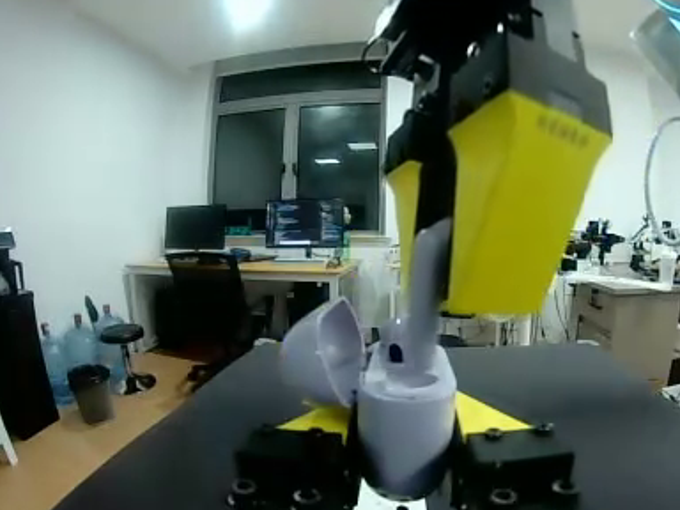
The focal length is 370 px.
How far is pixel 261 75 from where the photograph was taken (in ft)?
10.53

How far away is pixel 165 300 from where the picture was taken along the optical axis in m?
2.92

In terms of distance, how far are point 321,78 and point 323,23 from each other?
0.66 meters

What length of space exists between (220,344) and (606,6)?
3.27 metres

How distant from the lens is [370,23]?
7.989 feet

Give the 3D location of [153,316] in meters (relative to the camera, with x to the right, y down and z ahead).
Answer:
(-1.599, 0.503, 2.850)

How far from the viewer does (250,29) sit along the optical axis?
8.077 ft

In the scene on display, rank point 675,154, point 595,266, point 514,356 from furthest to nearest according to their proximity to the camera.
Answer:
point 675,154, point 595,266, point 514,356

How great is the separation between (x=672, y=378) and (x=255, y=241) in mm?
3039

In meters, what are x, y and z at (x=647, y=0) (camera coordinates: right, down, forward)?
(1.842, -1.658, 1.318)

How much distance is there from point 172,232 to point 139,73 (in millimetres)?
1348

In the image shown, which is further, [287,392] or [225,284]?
[225,284]

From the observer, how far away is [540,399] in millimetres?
424

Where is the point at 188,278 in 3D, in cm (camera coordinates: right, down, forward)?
(-82.7, 12.7, 190.8)

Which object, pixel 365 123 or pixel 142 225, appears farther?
pixel 365 123

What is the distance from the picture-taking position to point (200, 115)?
10.637 feet

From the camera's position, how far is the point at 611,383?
0.42 meters

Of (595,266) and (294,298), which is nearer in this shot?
(595,266)

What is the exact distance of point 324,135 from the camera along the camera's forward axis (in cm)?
313.4

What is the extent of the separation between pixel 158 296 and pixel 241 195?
3.878 ft

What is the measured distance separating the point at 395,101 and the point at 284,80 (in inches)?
42.68

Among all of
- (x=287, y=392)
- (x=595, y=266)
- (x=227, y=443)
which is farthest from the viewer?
(x=595, y=266)

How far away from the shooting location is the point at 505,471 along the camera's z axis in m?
0.06
